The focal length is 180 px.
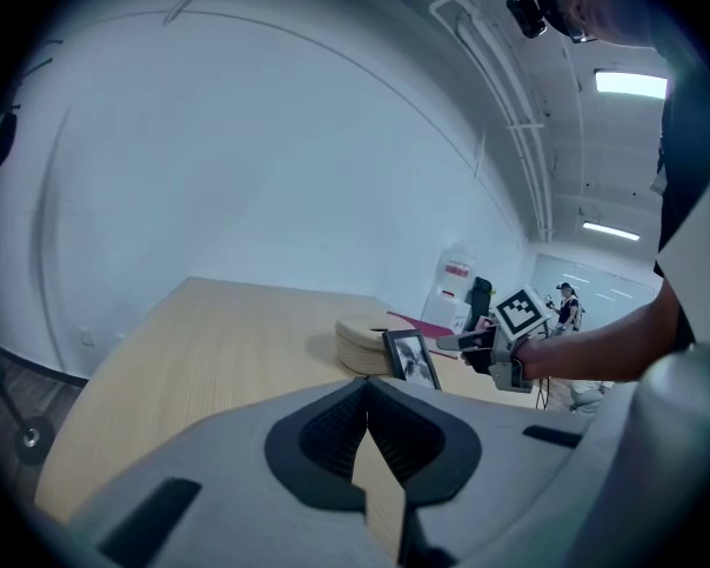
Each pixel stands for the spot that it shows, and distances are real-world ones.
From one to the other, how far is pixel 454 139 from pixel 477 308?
183.6cm

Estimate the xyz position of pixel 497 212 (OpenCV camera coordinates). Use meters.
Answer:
(1.895, -0.981, 1.897)

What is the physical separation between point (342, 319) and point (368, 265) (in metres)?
0.73

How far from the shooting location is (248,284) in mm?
758

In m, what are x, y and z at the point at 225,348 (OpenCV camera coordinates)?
(-0.270, 0.132, 0.310)

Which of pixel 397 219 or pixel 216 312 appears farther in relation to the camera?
pixel 397 219

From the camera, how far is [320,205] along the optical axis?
853 millimetres

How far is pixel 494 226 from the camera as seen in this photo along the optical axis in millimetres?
1913

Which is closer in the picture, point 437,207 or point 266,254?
point 266,254

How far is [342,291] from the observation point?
1.05 m

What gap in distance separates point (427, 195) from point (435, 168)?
0.828 feet

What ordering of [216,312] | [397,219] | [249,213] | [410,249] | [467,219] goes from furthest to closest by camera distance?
[467,219], [410,249], [397,219], [249,213], [216,312]

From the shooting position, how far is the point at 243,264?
74.5 centimetres

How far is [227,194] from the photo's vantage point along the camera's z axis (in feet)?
2.07

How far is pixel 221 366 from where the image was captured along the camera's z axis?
26.2cm

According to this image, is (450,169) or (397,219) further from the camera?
(450,169)

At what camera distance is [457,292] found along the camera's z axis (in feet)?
4.50

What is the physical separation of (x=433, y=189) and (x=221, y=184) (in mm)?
1347

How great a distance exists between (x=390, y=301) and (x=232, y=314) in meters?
1.03

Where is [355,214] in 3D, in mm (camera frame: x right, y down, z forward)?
(2, -390, 963)

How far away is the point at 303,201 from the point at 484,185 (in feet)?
6.68

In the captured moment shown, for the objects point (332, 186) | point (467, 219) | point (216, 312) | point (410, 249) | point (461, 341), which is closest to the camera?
point (461, 341)

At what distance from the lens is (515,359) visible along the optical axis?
19.8cm
